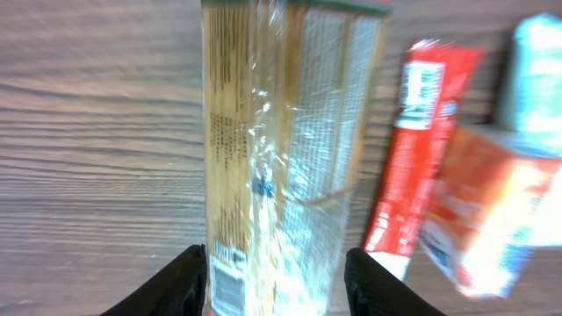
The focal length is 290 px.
From the end effector fingertips to the thin red stick packet at pixel (440,66) it is 11.9 cm.
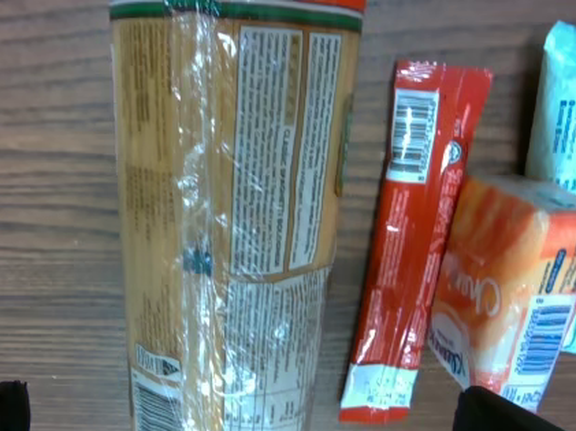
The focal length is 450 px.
From the end effector fingertips to the thin red stick packet at pixel (442,90) it is 12.9 cm.
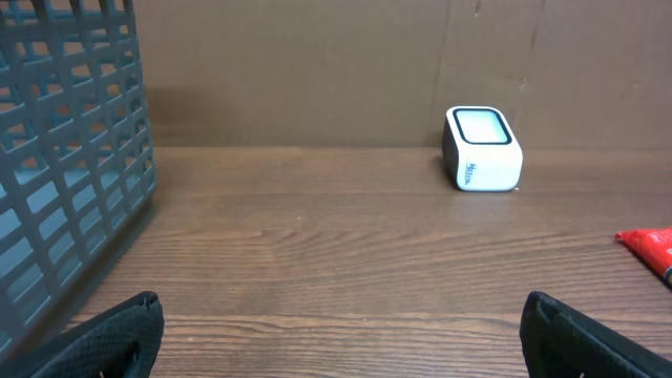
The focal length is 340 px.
From the end effector fingertips to the thin red stick packet at pixel (649,242) it is 41.7 cm.
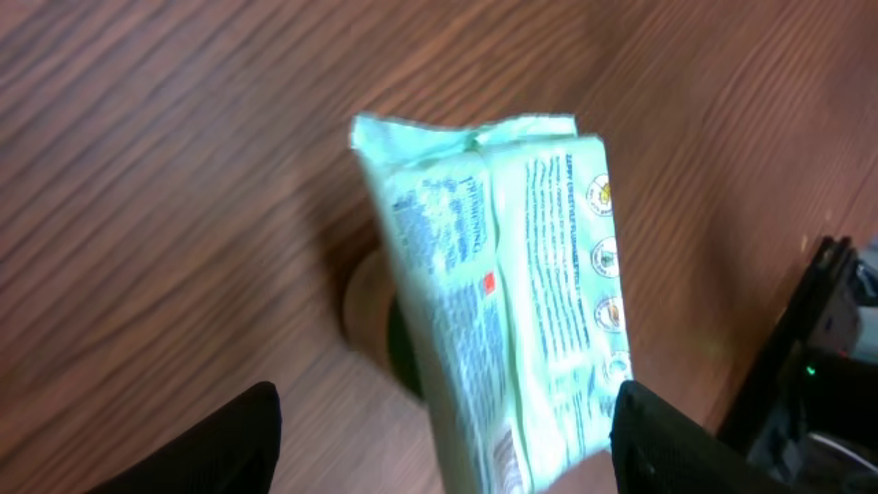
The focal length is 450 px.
From the end effector fingertips to the barcode at pixel (508,472) it is 5.2 cm.
